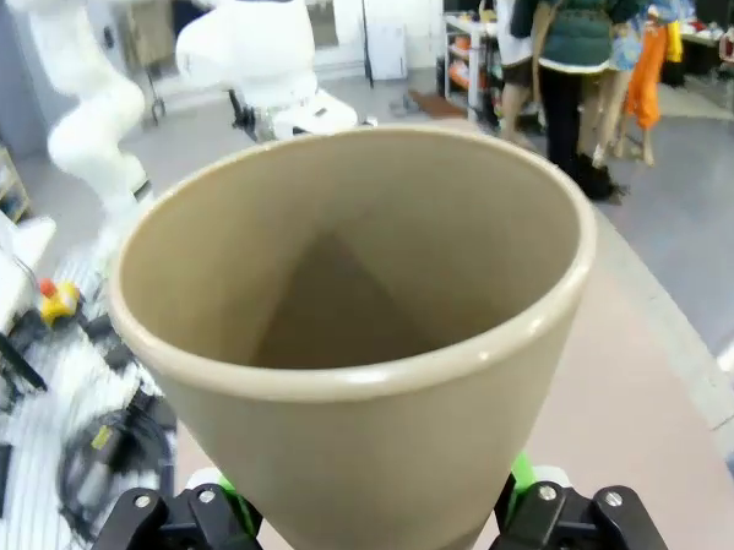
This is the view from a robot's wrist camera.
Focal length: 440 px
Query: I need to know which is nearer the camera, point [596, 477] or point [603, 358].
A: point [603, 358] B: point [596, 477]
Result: B
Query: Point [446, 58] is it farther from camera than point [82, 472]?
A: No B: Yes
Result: B
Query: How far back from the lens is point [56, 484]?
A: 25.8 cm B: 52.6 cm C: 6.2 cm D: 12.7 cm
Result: B
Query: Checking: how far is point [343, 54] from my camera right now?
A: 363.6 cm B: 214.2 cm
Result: A
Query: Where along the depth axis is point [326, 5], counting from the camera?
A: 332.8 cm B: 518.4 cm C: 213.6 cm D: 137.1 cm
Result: A
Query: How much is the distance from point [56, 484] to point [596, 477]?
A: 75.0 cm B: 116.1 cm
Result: A
